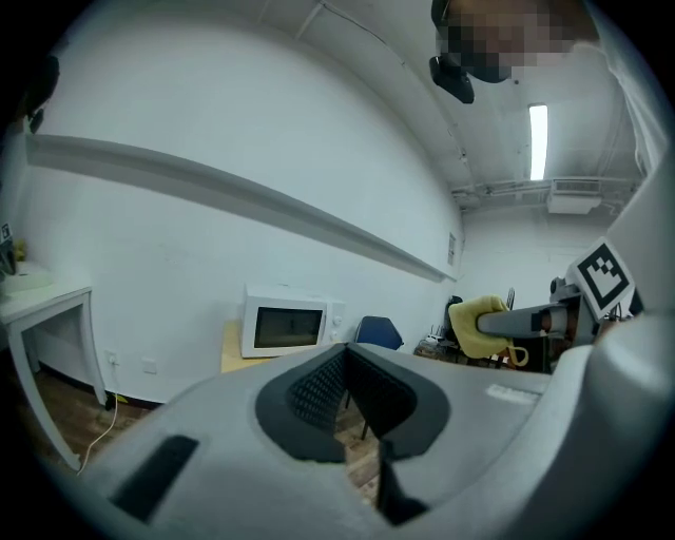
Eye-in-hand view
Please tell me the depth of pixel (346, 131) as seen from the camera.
103.3 centimeters

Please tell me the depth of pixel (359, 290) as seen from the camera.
143.7 centimeters

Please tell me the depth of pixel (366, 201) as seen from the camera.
122.1 centimeters

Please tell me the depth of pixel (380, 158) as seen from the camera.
129.0 centimeters

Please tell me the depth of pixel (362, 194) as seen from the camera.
118.5 centimeters

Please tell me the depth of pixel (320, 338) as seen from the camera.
72.5 centimeters

